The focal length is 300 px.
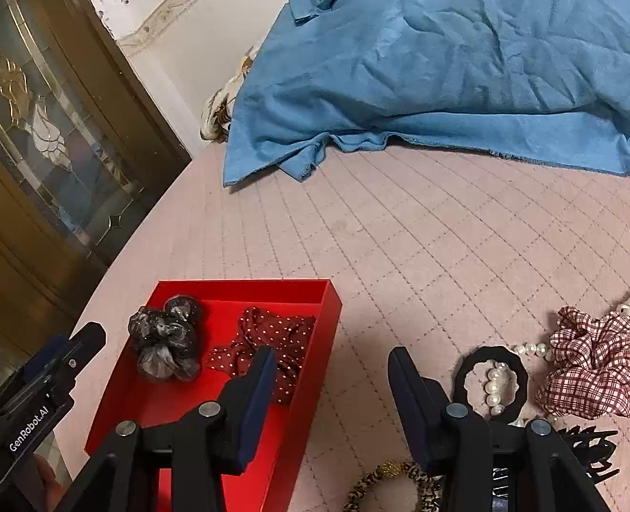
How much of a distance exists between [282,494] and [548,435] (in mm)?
170

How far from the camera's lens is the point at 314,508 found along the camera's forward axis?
0.146 metres

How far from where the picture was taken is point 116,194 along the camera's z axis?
863mm

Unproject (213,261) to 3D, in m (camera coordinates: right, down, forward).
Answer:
(-0.137, 0.007, 0.382)

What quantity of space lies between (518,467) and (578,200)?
309 mm

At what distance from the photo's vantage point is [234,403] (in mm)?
79

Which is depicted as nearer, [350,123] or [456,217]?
[456,217]

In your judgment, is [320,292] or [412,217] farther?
[412,217]

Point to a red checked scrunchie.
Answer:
(585, 362)

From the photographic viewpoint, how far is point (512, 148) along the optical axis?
0.997 feet

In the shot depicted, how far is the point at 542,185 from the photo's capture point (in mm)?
252

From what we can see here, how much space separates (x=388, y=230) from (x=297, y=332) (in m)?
0.149

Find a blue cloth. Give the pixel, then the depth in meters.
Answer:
(480,56), 0.272 meters

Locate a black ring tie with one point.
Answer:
[489,384]

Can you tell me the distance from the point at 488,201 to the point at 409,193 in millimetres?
94

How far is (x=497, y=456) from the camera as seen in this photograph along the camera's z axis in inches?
2.13

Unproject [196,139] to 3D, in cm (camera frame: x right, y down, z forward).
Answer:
(-49.2, -48.6, 107.8)

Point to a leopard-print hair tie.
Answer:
(387, 504)

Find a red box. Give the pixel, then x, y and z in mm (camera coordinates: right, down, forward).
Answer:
(322,329), at (5, 56, 219)

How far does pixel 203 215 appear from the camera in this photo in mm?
493

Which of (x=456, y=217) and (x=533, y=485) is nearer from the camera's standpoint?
(x=533, y=485)

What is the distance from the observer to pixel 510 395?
150 mm

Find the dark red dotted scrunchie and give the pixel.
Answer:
(264, 339)
